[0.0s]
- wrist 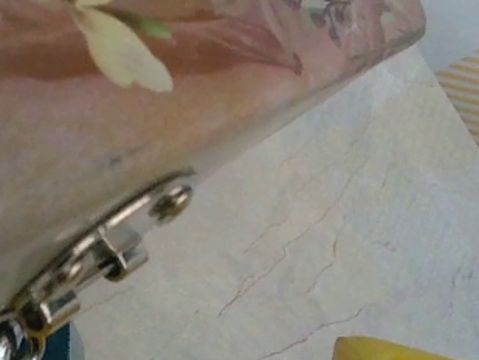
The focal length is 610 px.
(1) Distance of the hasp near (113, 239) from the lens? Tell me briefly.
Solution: Around 7.0 cm.
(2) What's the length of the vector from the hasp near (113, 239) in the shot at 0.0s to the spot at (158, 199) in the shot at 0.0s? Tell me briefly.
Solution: Roughly 0.7 cm.
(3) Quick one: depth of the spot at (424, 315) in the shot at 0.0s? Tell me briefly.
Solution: 28.8 cm.
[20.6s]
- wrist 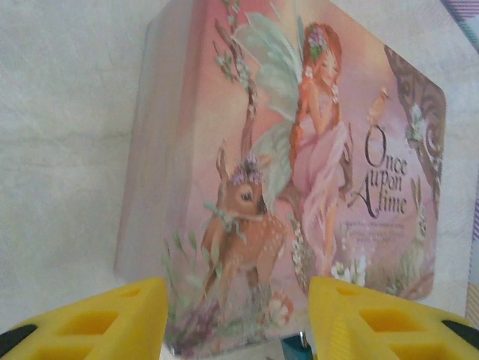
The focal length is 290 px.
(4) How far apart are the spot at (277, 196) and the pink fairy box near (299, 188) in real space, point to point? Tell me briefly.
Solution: 1.6 cm or so.
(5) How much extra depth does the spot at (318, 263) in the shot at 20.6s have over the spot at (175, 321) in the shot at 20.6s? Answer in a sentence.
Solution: It's 5.1 cm farther away.
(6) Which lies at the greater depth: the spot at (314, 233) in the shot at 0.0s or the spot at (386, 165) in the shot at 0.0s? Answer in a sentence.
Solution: The spot at (386, 165) in the shot at 0.0s is the farther one.
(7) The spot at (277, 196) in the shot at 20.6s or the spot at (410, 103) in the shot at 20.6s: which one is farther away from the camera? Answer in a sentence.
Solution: That's the spot at (410, 103) in the shot at 20.6s.
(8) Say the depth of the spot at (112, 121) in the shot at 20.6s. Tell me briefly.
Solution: About 17.4 cm from the camera.
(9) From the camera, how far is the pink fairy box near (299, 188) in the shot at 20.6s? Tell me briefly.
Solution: About 14.6 cm from the camera.
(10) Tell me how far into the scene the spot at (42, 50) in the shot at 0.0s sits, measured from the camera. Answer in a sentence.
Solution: Its depth is about 5.9 cm.
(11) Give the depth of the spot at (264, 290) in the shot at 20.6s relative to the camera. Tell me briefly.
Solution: Approximately 13.4 cm.
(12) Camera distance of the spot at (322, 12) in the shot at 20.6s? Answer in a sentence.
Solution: It's 14.9 cm away.
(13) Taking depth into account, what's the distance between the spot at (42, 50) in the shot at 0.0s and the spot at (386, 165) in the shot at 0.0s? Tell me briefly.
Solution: Estimated: 29.3 cm.
